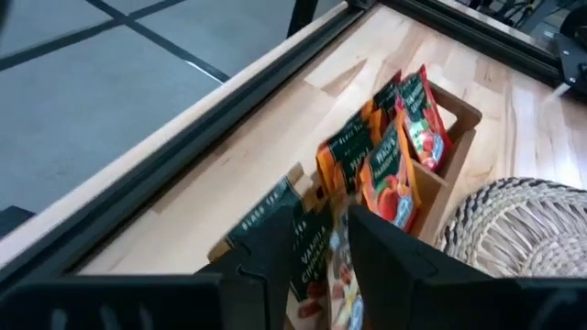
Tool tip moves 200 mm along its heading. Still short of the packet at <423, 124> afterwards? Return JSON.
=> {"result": false}
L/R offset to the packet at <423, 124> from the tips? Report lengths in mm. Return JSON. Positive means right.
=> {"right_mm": 84}
